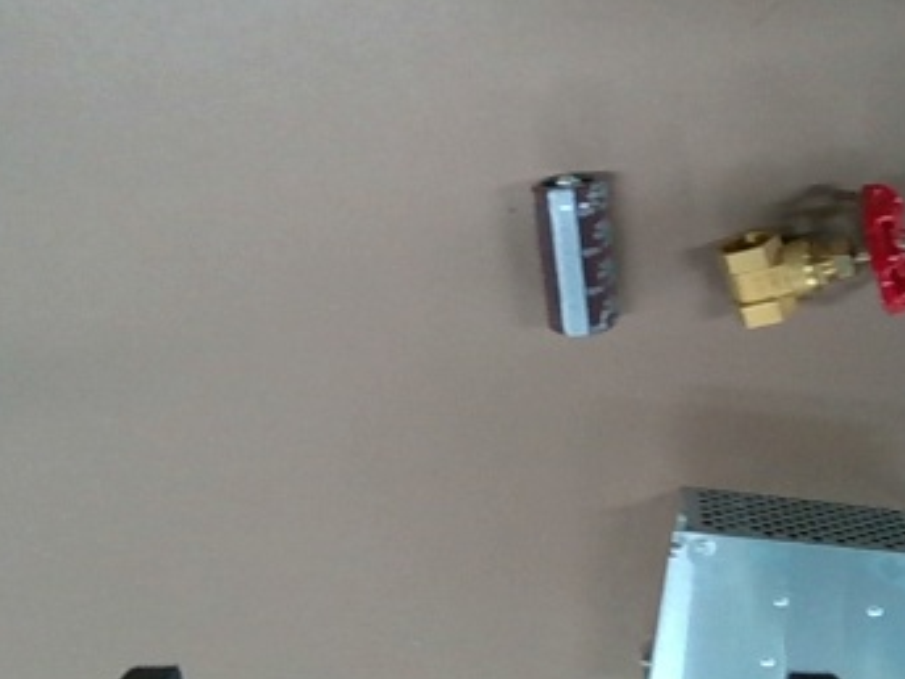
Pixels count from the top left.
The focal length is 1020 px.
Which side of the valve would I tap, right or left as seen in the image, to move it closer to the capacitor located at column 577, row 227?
Right

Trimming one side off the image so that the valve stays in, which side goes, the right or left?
Left

